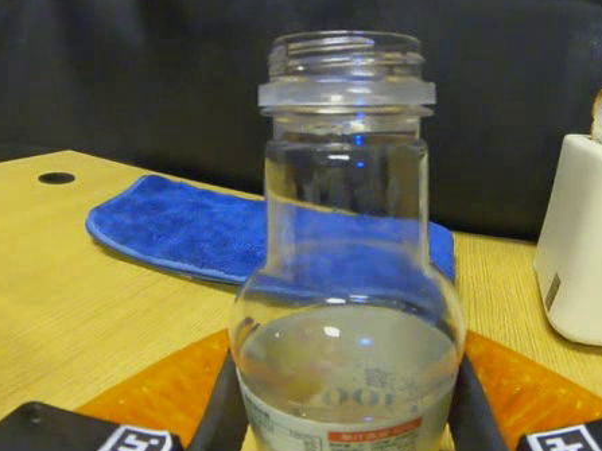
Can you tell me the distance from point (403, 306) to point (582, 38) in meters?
0.444

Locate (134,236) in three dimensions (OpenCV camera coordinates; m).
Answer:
(-0.166, 0.018, 0.410)

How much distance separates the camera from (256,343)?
0.107 meters

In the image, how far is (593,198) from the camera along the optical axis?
0.817 feet

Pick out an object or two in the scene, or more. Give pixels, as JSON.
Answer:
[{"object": "clear glass water bottle", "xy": [348, 284]}]

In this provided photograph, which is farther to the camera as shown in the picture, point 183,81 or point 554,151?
point 183,81

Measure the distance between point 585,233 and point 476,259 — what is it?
0.197m

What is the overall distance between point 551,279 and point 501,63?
0.884 feet

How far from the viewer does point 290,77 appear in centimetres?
9.0

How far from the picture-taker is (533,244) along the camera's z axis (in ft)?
1.594

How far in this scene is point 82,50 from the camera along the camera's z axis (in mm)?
643

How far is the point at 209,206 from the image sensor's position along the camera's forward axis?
0.498m

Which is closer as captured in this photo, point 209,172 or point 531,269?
point 531,269

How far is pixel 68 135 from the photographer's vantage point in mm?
744

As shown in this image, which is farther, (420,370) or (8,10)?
(8,10)

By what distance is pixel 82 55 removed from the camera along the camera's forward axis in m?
0.647

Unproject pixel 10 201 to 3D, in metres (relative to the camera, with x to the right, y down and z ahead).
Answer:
(-0.404, -0.015, 0.502)

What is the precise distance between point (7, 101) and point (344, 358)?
1029 millimetres
